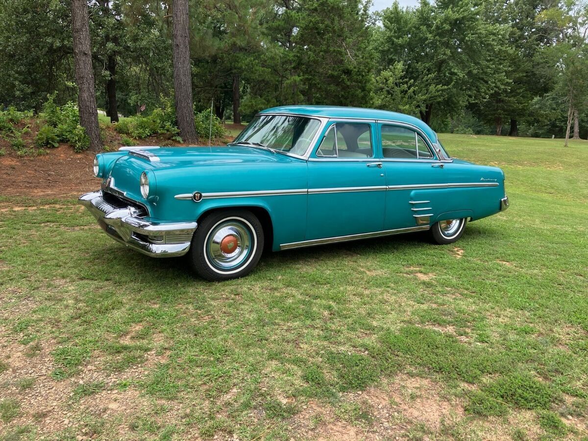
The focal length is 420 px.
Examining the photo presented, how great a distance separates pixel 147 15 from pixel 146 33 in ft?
3.06

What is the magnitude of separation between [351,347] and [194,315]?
4.14ft

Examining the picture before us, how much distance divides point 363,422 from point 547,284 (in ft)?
10.1

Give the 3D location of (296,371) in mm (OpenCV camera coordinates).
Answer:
(17, 968, 2705)

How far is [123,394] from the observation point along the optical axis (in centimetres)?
243

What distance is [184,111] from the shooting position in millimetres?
11641

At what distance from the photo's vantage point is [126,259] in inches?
176

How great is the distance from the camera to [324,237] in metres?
4.59

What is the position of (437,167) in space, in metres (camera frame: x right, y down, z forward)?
(1.83, -0.67, 5.39)

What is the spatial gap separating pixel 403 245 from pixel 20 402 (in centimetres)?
455

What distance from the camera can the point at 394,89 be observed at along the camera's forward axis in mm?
26875

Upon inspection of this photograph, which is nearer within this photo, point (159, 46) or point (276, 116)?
point (276, 116)

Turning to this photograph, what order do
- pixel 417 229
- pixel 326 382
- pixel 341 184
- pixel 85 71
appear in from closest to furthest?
1. pixel 326 382
2. pixel 341 184
3. pixel 417 229
4. pixel 85 71

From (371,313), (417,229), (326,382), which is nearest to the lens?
(326,382)

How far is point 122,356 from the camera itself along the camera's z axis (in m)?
2.77

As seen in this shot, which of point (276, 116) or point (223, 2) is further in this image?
point (223, 2)

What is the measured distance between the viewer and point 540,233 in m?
6.67

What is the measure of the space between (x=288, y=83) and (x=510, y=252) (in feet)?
63.7

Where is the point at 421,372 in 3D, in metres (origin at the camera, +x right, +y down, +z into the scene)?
(0.84, 1.00, 2.77)

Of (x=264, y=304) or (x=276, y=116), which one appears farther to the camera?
(x=276, y=116)

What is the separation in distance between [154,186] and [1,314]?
1.49 meters

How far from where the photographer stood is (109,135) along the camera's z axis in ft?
36.2

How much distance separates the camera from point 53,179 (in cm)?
837
